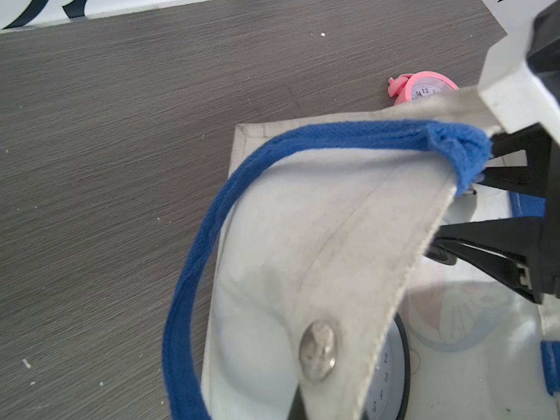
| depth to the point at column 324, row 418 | 66 mm. |
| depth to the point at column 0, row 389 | 295 mm. |
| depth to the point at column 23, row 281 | 325 mm. |
